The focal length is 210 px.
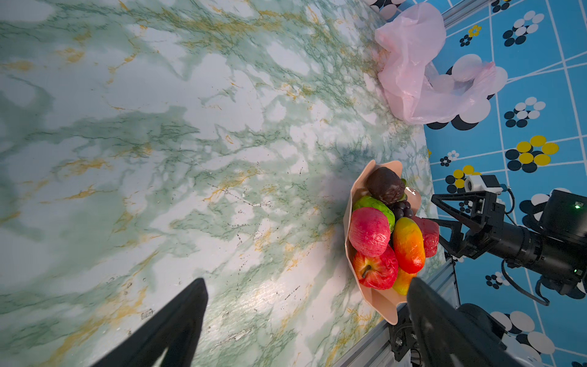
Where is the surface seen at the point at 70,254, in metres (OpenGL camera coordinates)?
(-0.188, -0.062, -0.163)

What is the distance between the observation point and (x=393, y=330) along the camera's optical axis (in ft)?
1.346

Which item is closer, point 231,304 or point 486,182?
point 231,304

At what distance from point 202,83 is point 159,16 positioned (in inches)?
2.97

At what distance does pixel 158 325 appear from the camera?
0.066 metres

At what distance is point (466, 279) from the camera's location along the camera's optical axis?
2.168ft

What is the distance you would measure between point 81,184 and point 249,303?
0.199m

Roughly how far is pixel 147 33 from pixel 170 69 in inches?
1.48

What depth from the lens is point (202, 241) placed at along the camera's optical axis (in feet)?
0.736

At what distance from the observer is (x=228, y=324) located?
9.03 inches

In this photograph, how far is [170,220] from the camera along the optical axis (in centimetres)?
20.8

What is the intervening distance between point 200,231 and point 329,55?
0.375 meters

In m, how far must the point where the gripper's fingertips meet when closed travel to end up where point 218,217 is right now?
0.176

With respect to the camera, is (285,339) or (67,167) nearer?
(67,167)

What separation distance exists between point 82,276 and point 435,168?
0.851m

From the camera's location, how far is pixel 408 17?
0.459m

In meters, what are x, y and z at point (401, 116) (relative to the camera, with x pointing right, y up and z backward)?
(0.252, 0.132, -0.546)

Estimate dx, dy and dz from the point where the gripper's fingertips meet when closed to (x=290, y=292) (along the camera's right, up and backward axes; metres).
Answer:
(-0.020, -0.107, -0.190)

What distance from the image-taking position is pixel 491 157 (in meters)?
0.615

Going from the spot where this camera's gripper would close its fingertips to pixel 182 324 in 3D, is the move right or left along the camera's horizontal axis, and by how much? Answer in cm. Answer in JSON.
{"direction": "left", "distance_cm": 4.7}

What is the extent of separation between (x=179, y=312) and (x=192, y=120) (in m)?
0.207

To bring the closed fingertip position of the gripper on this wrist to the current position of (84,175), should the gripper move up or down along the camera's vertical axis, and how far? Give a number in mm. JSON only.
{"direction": "up", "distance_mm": 46}

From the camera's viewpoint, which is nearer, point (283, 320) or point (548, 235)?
point (283, 320)

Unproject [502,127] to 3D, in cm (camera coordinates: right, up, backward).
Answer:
(57.0, 11.5, -59.7)

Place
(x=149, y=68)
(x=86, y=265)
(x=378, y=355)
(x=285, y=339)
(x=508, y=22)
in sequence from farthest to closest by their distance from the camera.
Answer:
(x=508, y=22)
(x=378, y=355)
(x=285, y=339)
(x=149, y=68)
(x=86, y=265)

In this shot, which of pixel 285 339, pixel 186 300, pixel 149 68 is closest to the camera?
pixel 186 300

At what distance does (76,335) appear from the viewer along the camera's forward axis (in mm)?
160
